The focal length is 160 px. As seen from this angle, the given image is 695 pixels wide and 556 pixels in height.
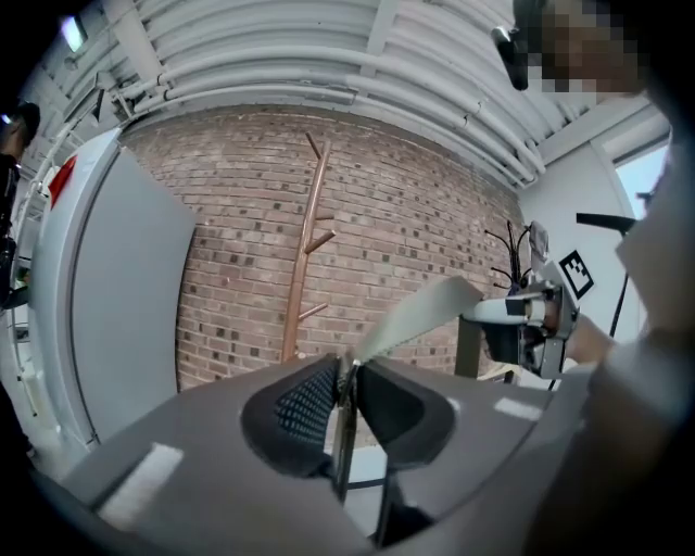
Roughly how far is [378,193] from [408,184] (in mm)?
244

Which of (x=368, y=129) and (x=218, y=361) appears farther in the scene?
(x=368, y=129)

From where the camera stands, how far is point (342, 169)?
2.733ft

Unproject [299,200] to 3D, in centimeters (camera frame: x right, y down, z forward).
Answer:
(-23.3, -38.8, 76.9)

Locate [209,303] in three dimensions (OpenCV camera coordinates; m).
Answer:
(-0.642, 0.127, 0.636)

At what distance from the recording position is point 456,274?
0.889m

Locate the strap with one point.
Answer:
(418,308)

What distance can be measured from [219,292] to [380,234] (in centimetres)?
84.1

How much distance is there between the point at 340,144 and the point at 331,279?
0.842 metres

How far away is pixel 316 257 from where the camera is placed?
2.467 ft

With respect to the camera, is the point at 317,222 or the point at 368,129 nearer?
the point at 317,222

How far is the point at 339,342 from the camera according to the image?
28.60 inches

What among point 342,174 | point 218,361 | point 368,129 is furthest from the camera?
point 368,129

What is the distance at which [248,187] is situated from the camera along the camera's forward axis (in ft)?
2.393

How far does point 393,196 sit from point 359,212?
0.247 meters

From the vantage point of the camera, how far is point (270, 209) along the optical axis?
2.425 feet

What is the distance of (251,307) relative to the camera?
674mm

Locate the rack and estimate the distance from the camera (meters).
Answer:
(306, 251), 0.405 meters

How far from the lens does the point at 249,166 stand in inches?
29.20
